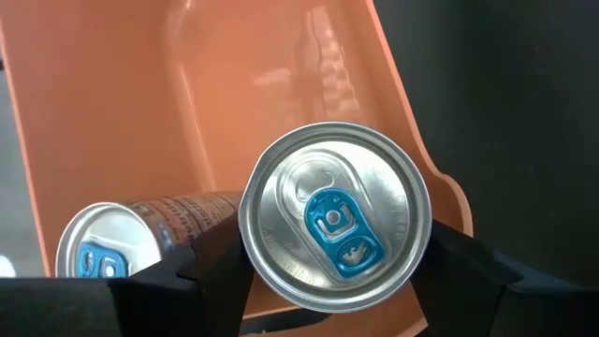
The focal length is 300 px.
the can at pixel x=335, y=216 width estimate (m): 0.051
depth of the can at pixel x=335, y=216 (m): 0.083
